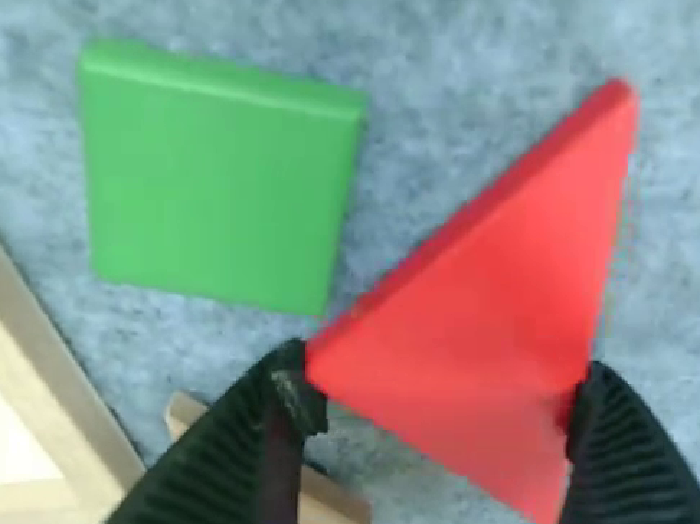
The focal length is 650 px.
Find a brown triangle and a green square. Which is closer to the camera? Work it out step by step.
Brown triangle: pixel (323, 494), depth ~ 13.0 cm
Green square: pixel (216, 174), depth ~ 8.6 cm
Depths: 8.6 < 13.0
Closer: green square
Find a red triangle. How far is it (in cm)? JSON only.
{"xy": [491, 320], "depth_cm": 10.0}
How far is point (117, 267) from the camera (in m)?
0.095
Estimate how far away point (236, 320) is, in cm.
11.4
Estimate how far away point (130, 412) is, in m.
0.128
